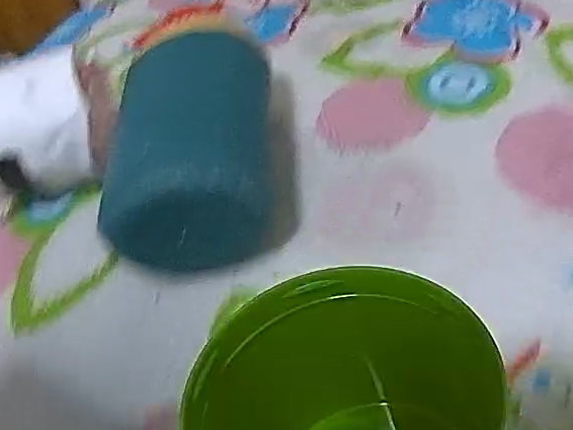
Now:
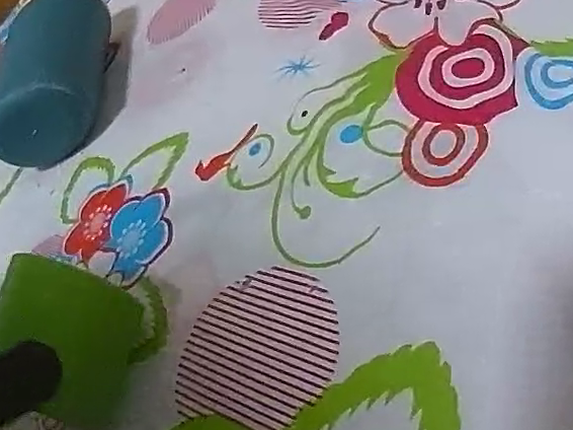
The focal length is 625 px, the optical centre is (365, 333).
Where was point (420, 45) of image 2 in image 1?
out of view
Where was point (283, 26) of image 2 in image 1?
[542, 203]
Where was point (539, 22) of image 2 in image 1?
out of view
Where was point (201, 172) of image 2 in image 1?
hidden
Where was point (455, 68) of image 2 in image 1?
out of view
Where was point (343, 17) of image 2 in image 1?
out of view
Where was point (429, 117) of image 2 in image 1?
out of view
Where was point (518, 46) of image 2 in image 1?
out of view
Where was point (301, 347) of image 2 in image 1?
out of view
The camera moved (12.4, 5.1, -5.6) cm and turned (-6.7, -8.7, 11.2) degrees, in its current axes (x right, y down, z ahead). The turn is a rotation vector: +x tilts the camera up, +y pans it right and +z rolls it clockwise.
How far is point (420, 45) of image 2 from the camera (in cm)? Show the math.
Match in image 1: out of view, so can't triangulate
Estimated depth ≈ 22.2 cm
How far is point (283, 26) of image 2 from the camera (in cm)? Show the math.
Match in image 1: (542, 203)
Lens distortion: too large to triangulate
Estimated depth ≈ 26.2 cm
